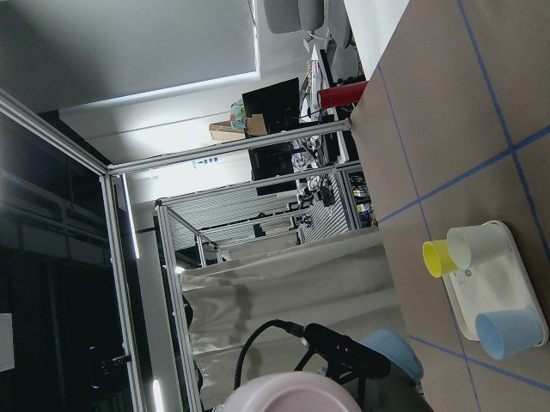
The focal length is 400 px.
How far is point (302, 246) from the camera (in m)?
2.018
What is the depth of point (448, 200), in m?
0.879
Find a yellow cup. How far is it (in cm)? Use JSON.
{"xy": [440, 263], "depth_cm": 78.6}
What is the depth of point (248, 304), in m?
1.958
